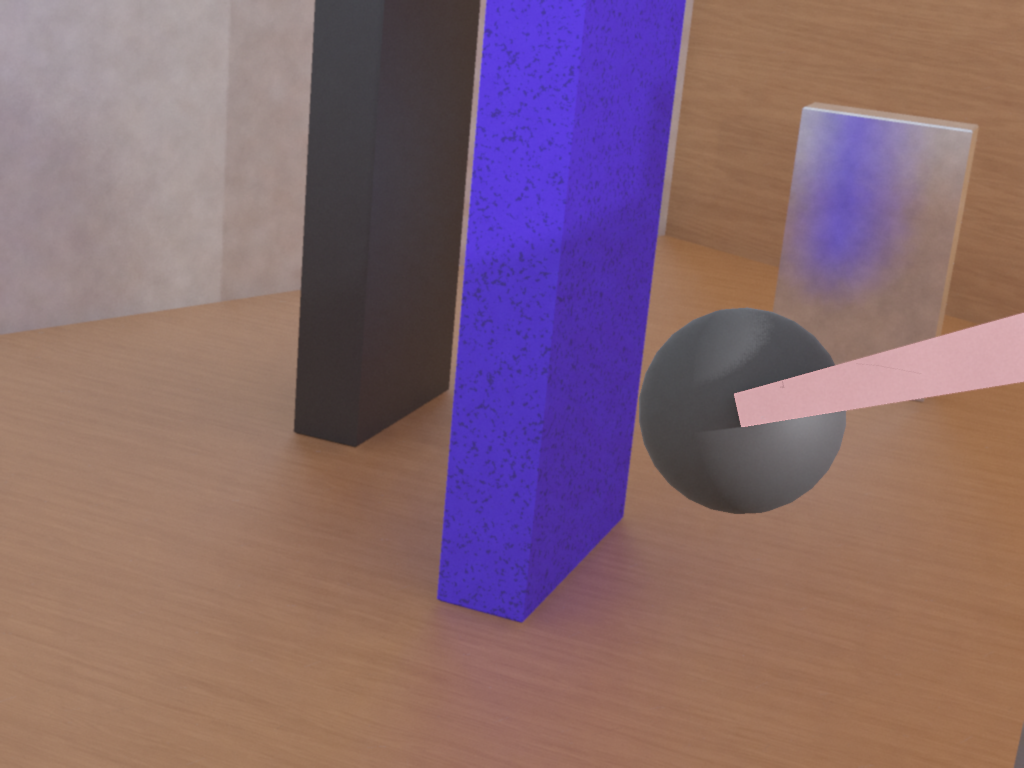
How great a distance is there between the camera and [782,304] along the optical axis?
3683mm

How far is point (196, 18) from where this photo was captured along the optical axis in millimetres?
3614

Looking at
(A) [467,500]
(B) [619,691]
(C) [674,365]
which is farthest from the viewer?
(A) [467,500]

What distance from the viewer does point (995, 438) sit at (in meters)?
3.42

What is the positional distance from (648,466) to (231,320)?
3.958 ft

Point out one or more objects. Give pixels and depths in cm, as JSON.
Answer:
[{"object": "ball", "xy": [709, 420], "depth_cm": 33.7}]

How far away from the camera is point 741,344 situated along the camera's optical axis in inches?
13.37

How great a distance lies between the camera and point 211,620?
2.29 metres

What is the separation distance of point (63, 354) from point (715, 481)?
3.22m

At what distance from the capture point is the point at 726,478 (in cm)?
34.0

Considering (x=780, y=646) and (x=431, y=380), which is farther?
(x=431, y=380)

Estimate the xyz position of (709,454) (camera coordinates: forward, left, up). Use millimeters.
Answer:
(338, -43, -15)

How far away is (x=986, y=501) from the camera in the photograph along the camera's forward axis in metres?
3.05

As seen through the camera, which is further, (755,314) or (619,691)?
(619,691)

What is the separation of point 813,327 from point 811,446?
11.134 feet

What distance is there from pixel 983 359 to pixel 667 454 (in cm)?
7.3

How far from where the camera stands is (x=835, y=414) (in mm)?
343

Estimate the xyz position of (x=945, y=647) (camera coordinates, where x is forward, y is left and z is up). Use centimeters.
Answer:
(242.5, -67.4, -40.9)
